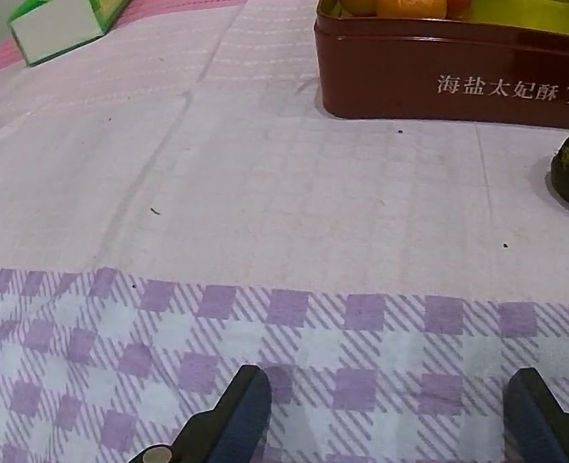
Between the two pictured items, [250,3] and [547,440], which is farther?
[250,3]

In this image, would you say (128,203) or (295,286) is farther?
(128,203)

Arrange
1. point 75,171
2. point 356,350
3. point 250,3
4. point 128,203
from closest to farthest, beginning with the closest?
point 356,350 < point 128,203 < point 75,171 < point 250,3

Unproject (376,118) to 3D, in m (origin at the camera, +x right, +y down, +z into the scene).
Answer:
(0.041, -0.054, 0.189)

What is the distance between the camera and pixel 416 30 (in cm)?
14.9

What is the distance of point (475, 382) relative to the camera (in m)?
0.110

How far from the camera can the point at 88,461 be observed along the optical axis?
4.65 inches

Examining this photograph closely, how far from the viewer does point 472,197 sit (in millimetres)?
151

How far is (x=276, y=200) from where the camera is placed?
168mm

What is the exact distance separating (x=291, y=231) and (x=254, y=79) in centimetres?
11.2

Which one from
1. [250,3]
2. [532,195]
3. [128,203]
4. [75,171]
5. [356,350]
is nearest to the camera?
[356,350]

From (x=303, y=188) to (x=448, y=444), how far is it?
11.0 cm

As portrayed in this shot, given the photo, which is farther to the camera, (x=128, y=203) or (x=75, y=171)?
(x=75, y=171)

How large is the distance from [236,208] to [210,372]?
67 mm

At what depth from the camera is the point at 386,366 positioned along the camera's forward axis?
11.9 cm

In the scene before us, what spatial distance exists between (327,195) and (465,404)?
9.4cm

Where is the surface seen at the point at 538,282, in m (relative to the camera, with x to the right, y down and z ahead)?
(0.086, 0.017, 0.124)

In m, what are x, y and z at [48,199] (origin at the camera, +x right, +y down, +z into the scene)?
(-0.131, -0.019, 0.204)

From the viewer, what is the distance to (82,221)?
7.33 inches

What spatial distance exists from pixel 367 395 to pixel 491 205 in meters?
0.087

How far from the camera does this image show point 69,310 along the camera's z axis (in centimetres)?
15.5

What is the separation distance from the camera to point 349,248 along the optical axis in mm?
148
